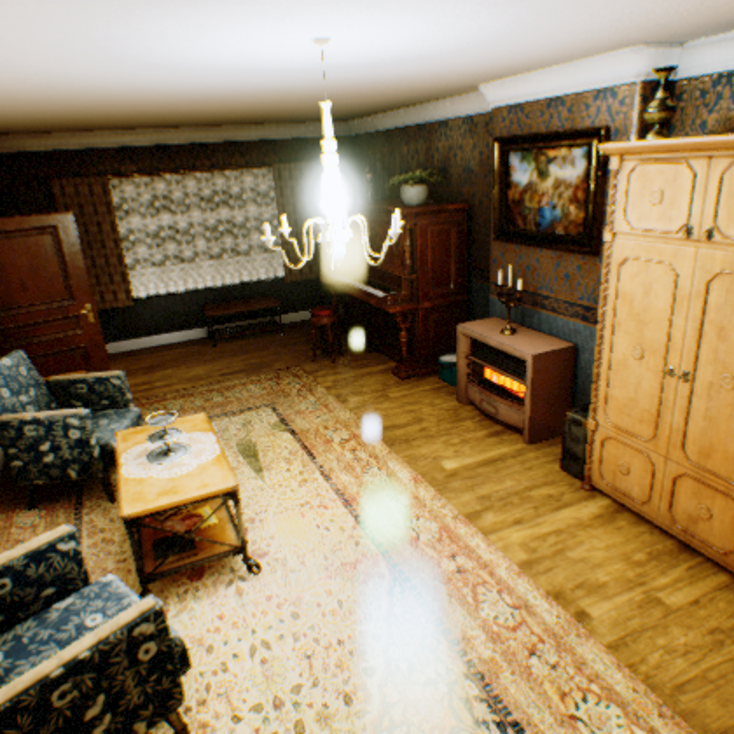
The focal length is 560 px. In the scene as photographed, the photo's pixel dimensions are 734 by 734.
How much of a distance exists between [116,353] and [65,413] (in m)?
4.83

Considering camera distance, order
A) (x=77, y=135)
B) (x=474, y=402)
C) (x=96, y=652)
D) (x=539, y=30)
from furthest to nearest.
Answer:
(x=77, y=135) > (x=474, y=402) > (x=539, y=30) > (x=96, y=652)

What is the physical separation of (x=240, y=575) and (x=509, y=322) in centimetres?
341

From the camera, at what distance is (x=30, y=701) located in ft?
6.44

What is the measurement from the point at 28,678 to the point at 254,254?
8103mm

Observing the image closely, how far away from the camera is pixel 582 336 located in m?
5.06

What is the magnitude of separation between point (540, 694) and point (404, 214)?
4.94 meters

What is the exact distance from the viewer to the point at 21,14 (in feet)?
7.24

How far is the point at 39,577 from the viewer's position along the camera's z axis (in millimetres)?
2758

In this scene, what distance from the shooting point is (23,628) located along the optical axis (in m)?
2.67

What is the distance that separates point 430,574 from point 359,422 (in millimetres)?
2420

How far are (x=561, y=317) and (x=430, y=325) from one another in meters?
1.98

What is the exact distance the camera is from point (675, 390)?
360cm

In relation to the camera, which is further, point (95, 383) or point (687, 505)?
point (95, 383)

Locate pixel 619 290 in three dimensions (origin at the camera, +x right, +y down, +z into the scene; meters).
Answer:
(1.73, -0.52, 3.85)

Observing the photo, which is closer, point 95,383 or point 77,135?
point 95,383

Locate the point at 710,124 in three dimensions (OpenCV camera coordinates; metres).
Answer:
(2.43, -1.71, 4.01)

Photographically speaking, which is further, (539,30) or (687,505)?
(687,505)

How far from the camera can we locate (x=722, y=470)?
340cm

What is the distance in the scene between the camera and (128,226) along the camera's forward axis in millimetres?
8535

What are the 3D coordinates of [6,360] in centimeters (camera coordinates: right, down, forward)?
(-305, -5, 471)

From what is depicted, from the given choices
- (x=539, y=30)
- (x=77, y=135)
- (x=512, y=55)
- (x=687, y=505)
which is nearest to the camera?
(x=539, y=30)

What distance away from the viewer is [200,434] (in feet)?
13.8
